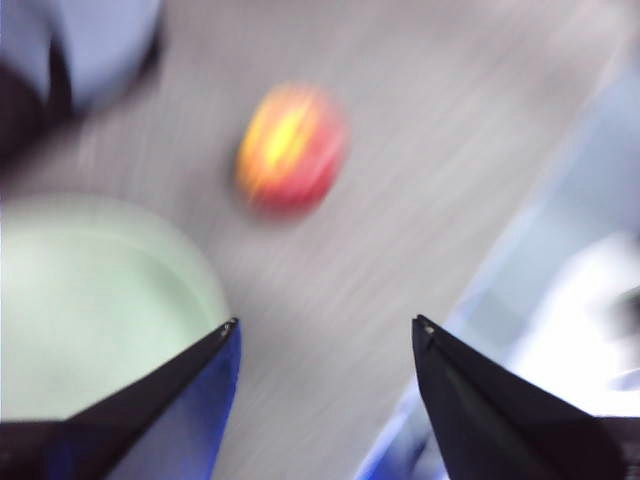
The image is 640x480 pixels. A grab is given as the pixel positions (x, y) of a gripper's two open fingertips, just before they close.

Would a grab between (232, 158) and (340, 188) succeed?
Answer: Yes

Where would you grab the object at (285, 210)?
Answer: [[226, 150], [348, 180]]

